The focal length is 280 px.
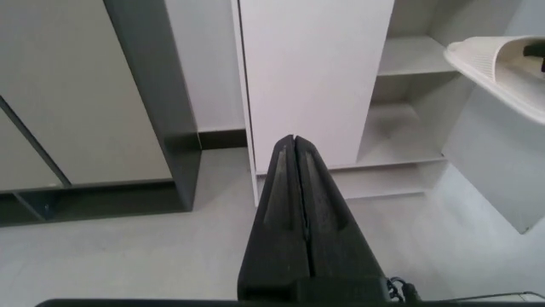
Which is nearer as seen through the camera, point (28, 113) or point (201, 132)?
point (28, 113)

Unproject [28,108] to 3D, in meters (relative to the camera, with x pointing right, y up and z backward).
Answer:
(-0.429, 0.085, -0.494)

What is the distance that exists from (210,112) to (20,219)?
21.90 inches

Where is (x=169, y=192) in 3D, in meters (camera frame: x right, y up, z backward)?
(-0.264, -0.093, -0.736)

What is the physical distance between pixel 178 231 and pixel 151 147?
24.1 cm

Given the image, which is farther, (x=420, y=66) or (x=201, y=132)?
(x=201, y=132)

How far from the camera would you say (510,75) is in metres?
0.304

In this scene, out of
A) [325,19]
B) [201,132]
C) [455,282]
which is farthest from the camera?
[201,132]

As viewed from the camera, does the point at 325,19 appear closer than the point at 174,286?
Yes

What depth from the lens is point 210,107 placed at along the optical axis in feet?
2.702

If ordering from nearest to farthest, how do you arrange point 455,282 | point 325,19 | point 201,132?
point 325,19, point 455,282, point 201,132

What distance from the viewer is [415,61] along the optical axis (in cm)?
57.9

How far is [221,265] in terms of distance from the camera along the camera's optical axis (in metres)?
0.635

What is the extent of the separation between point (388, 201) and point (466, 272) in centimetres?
22.5

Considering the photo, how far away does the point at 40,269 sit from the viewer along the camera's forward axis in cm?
64.3

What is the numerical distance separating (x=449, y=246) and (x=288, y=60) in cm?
56.9

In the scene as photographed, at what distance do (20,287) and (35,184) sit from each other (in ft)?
0.746

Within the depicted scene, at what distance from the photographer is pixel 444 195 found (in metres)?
0.755

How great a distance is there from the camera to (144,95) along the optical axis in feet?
1.607

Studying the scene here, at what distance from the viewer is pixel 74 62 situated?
17.40 inches

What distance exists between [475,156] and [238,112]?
23.55 inches

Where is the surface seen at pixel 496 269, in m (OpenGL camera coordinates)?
(0.496, -0.248, -0.608)

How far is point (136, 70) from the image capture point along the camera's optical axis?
460mm
